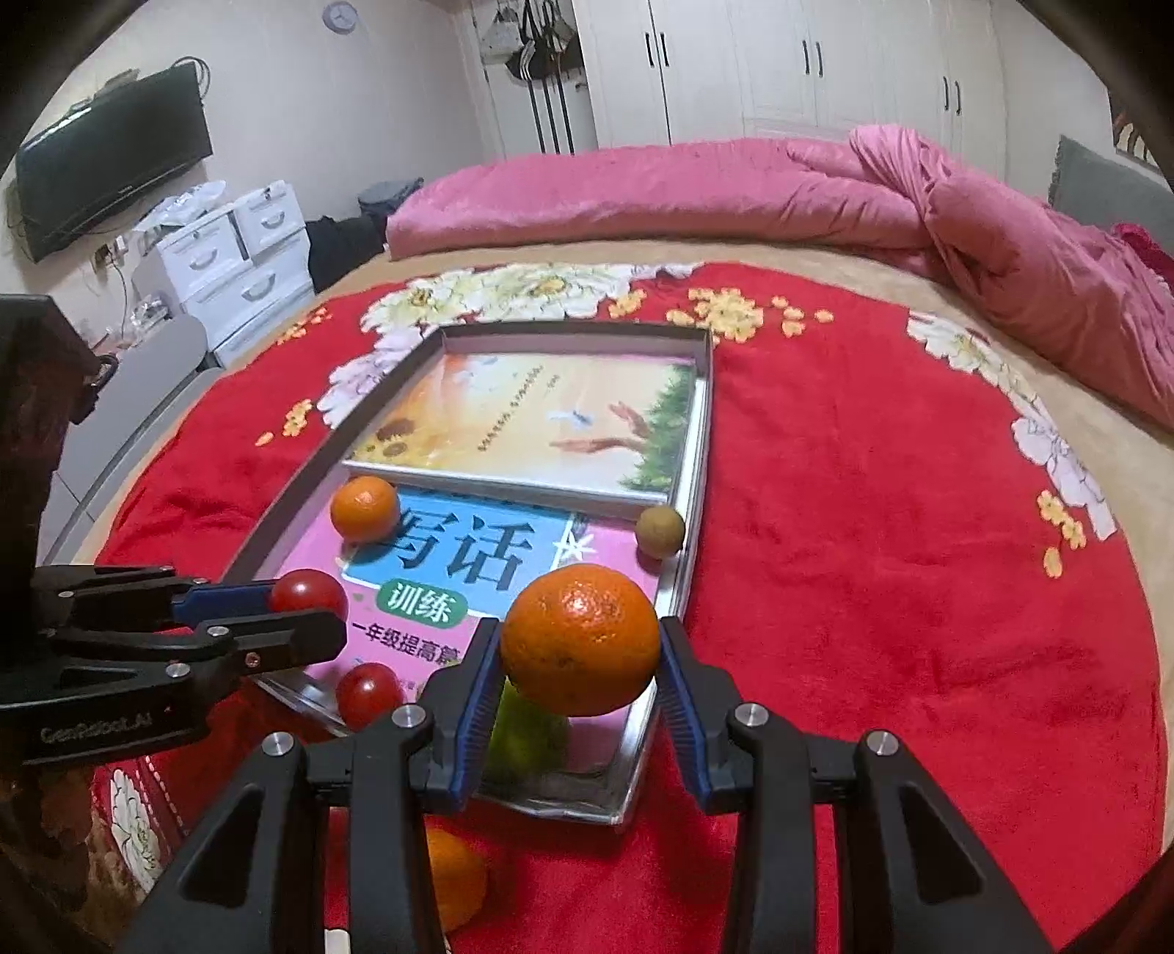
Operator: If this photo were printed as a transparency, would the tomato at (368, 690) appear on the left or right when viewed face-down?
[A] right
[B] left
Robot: [A]
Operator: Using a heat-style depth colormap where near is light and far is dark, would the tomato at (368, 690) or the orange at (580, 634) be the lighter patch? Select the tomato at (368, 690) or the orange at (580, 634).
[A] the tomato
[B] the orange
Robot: [B]
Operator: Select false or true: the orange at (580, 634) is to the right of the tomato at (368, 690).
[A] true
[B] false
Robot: [A]
